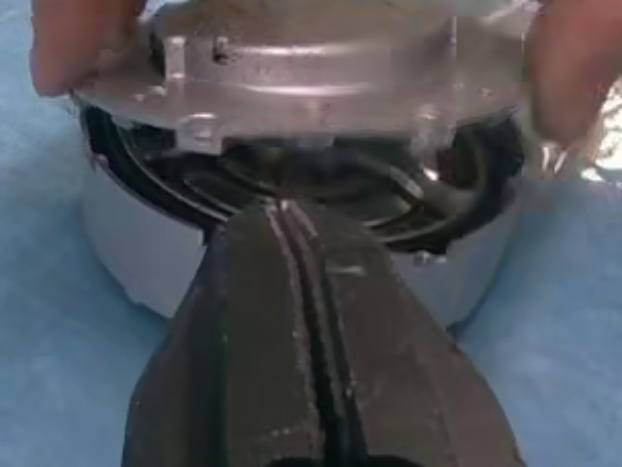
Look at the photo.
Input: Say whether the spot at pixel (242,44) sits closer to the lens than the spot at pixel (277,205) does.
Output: nope
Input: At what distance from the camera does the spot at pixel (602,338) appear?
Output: 0.184 meters or so.
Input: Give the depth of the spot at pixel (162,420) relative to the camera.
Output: The depth is 0.062 meters.
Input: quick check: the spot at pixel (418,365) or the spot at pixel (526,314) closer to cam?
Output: Pretty sure it's the spot at pixel (418,365).
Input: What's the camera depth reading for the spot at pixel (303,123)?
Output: Its depth is about 0.137 meters.
